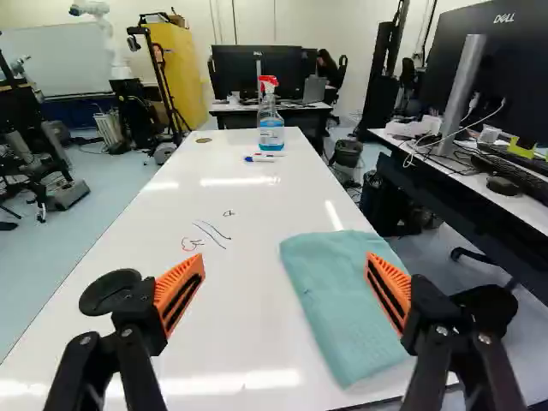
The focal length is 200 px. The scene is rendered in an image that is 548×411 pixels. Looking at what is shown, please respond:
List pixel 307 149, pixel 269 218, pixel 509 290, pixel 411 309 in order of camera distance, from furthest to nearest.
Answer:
pixel 509 290 > pixel 307 149 > pixel 269 218 > pixel 411 309

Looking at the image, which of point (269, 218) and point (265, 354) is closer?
point (265, 354)

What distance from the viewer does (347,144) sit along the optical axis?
2268 millimetres

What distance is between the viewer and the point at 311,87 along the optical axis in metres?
1.977

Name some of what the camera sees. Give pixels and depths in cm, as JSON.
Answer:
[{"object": "black strokes", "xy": [211, 234], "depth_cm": 45.1}, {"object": "red scrawl", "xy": [191, 244], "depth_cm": 42.4}, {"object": "towel", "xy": [338, 308], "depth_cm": 29.1}, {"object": "tabletop", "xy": [223, 308], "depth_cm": 31.0}]

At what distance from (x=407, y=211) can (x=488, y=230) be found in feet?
3.491

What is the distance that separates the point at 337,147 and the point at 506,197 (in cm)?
176.5

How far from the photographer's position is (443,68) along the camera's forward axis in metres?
0.787

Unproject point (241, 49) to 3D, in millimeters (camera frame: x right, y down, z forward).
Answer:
(-319, -1298, 1597)

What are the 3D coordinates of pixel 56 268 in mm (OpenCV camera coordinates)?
(-1462, 356, 1293)

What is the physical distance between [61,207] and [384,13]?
5.462m

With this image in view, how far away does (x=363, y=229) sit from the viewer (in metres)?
0.459

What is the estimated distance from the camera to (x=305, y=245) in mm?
380

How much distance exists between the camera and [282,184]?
0.638 m

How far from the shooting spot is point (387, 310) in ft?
0.466

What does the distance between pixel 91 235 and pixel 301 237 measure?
6.209 feet

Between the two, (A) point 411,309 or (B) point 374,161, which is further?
(B) point 374,161

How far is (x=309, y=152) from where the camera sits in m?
0.870
